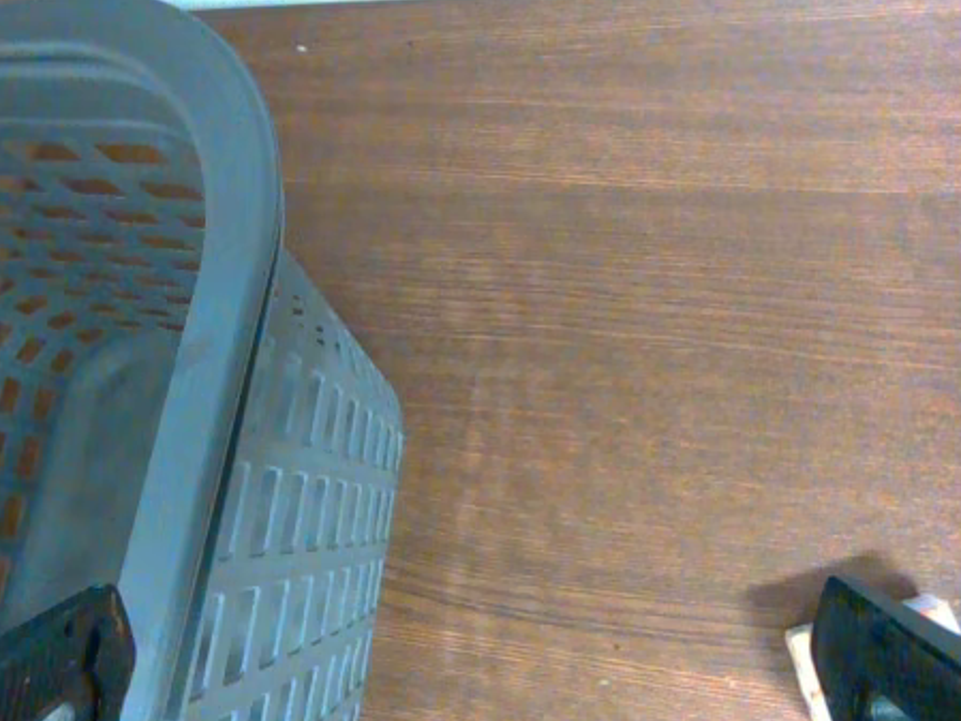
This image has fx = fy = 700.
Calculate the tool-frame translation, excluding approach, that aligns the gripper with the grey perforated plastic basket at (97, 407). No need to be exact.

0.25 meters left / 0.15 meters down.

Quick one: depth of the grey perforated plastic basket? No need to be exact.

0.45 meters.

